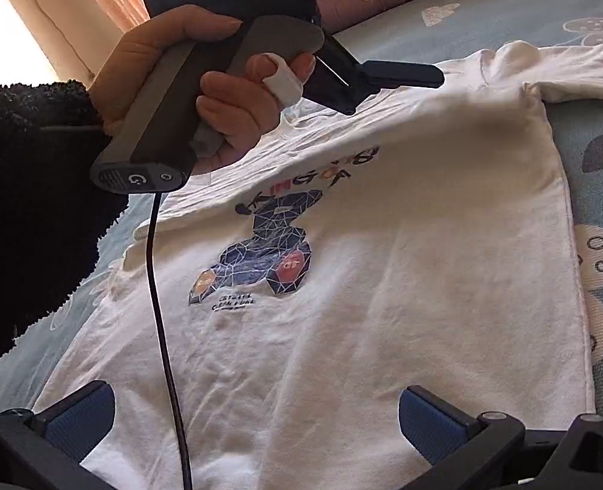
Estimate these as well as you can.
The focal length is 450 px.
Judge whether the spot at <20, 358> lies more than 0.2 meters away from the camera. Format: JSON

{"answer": true}

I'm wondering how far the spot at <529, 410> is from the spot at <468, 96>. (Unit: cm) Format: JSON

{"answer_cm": 26.6}

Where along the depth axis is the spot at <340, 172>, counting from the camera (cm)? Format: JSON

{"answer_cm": 36.2}

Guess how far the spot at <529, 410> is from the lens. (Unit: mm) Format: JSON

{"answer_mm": 143}

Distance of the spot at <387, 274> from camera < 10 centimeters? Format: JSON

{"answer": false}

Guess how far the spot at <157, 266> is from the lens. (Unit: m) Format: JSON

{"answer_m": 0.416}

